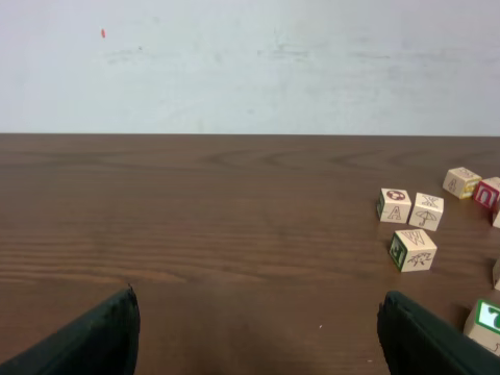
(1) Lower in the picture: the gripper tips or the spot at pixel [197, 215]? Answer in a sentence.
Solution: The gripper tips are lower in the picture.
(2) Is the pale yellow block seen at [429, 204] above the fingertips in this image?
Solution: Yes.
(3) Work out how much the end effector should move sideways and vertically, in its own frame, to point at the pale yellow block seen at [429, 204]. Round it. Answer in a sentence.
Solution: It's 19 centimeters to the right and 11 centimeters down.
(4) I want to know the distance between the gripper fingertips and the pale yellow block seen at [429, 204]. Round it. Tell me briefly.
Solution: Looks like 34 centimeters.
